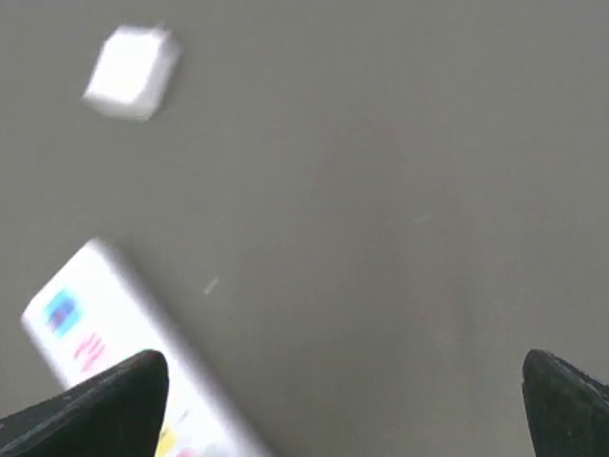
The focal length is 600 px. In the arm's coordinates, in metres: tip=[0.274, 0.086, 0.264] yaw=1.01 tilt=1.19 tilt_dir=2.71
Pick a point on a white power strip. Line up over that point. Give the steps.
White power strip: pixel (90, 319)
Going straight down, the gripper lands at: (467, 422)
Gap right in the image ≈ -0.272 m
Gap up in the image ≈ 0.077 m
Image right, in the arm's axes = (cos(yaw), sin(yaw)) = (cos(1.01), sin(1.01)) = (0.532, 0.847)
Image up, in the arm's axes = (-sin(yaw), cos(yaw)) = (-0.847, 0.532)
Move = gap right × image right + gap up × image up = -0.272 × (0.532, 0.847) + 0.077 × (-0.847, 0.532) = (-0.210, -0.189) m
Goal = tip + move = (0.274, 0.086) + (-0.210, -0.189) = (0.064, -0.103) m
Length of the move = √((-0.210)² + (-0.189)²) = 0.283 m
Lined up already (within 0.02 m)? 0.283 ≥ 0.02, so no
